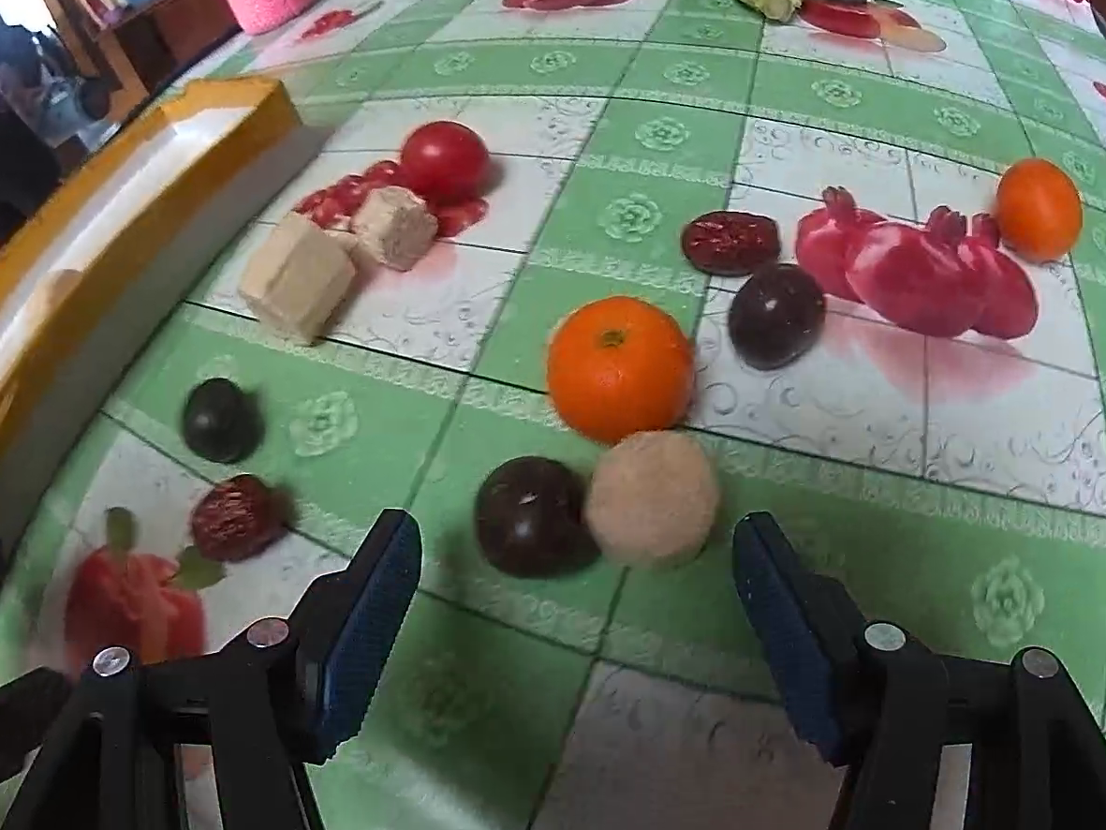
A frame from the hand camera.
Input: Would a 2.2 cm slot accommodate the small orange at (619, 376) widthwise? Write 1 for yes and 0 for no.
Output: 0
Input: What's the 3D distance the black wrinkly fruit at (774, 317) to the red date at (723, 241)? Tell me briefly.
Output: That's roughly 3.4 cm.
